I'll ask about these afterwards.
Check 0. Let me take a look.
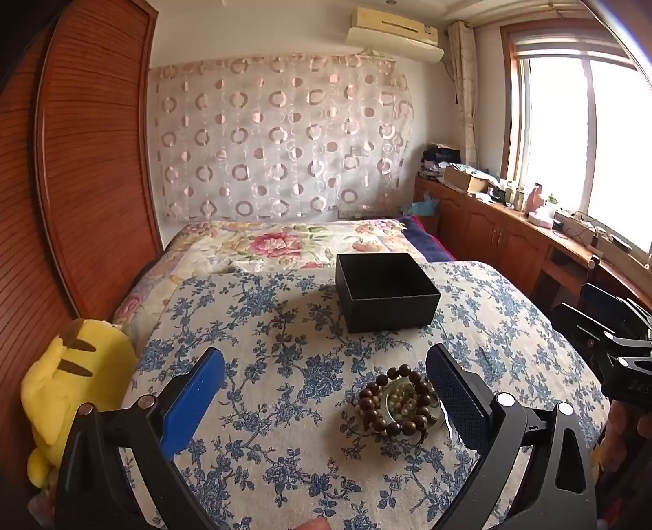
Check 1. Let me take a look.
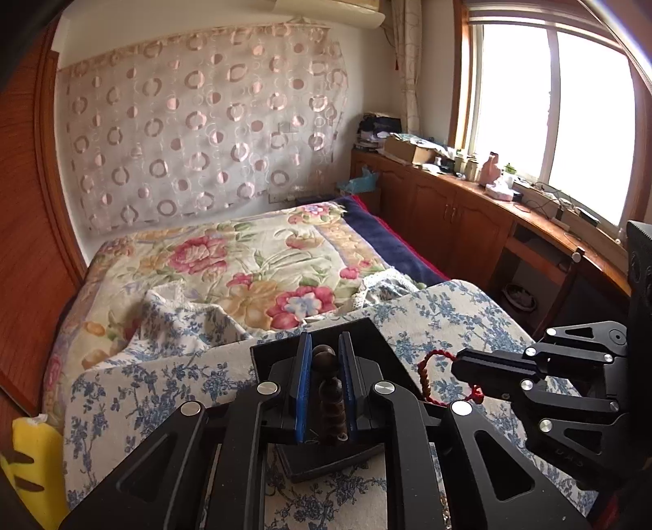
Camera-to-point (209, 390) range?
About 24 centimetres
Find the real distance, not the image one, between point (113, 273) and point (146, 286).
About 21 centimetres
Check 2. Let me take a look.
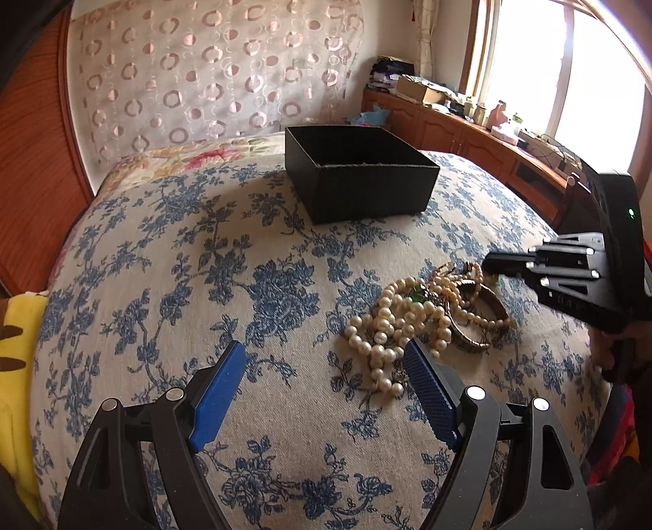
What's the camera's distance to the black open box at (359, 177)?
About 19 centimetres
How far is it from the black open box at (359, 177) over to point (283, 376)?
About 16 centimetres
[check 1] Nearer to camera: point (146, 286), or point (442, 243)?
Point (146, 286)
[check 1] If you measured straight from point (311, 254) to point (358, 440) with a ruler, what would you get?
About 95 centimetres
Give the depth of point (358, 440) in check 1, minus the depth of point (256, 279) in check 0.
-38 centimetres
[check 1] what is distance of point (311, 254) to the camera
About 100 centimetres
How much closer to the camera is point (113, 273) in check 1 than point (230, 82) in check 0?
70 centimetres
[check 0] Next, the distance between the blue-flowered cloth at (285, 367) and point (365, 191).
About 213 centimetres
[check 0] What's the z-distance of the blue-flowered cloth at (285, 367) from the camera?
About 28 centimetres
